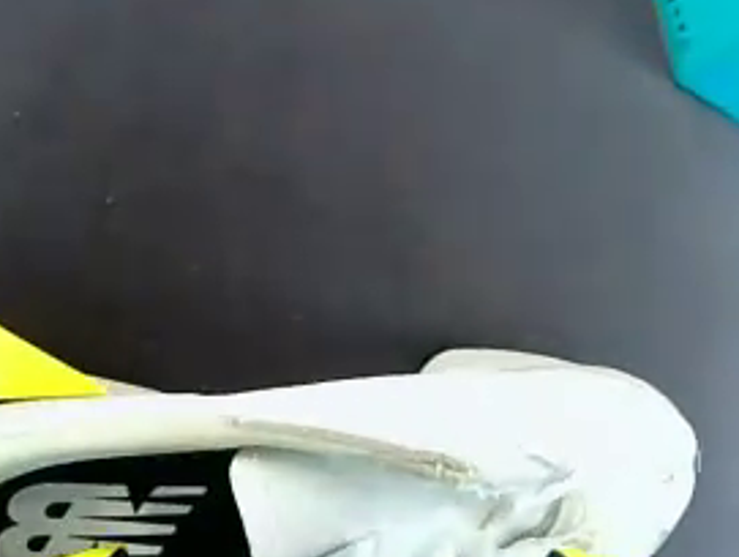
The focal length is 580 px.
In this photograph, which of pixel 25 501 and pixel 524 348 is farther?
pixel 524 348

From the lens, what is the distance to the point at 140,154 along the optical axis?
7.53 inches

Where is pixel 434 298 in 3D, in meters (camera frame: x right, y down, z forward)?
(0.026, 0.008, 0.228)

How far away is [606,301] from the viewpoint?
26.8cm

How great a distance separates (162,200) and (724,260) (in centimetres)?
32.9

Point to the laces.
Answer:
(508, 550)

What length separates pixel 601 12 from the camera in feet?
1.031

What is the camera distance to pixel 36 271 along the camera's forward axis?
170 millimetres

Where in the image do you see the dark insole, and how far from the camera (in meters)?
(85,528), 0.129 meters

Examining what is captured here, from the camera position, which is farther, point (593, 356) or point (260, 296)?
point (593, 356)

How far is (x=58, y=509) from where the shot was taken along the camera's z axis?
12.6 centimetres

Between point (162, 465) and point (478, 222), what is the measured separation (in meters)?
0.163

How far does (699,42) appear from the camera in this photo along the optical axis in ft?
1.015

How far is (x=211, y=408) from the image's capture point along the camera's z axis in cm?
10.4

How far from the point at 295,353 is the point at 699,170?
0.290 meters

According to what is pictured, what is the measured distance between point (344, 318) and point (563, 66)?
190 mm

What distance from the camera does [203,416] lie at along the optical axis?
0.103 metres

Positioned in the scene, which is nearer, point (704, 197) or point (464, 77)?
point (464, 77)

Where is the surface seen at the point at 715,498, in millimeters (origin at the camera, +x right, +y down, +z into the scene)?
(217, 128, 290)
